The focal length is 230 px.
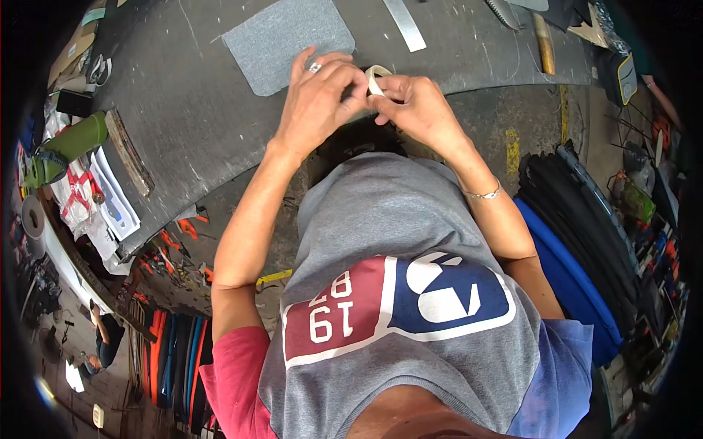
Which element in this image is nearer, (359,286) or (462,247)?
(359,286)

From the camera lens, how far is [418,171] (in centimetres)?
29.5

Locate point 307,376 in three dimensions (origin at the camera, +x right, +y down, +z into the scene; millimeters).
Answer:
(-41, 126, 160)

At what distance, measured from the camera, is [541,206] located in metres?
1.329

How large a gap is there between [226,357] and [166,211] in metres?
0.437

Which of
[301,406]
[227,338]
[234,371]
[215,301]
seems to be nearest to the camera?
[301,406]

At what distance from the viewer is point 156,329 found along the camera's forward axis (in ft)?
6.808

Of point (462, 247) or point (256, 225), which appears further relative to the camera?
point (256, 225)

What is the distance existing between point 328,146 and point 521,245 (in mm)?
664

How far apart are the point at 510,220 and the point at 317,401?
1.052 ft

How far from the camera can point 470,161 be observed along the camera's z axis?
0.769 feet

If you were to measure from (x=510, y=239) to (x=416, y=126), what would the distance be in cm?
20.8

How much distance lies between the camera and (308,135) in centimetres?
24.8

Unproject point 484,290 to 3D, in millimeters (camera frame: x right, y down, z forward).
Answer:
(119, 56, 178)

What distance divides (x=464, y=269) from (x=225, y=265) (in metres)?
0.298

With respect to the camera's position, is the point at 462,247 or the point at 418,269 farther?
the point at 462,247

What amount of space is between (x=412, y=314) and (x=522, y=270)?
19.9 centimetres

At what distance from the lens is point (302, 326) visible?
7.63 inches

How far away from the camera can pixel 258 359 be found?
0.682ft

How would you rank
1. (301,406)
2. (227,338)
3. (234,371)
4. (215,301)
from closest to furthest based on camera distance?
1. (301,406)
2. (234,371)
3. (227,338)
4. (215,301)

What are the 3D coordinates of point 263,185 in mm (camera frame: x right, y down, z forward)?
(-118, -57, 268)

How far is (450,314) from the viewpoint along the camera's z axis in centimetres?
17.4

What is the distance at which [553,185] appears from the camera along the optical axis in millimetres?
1194
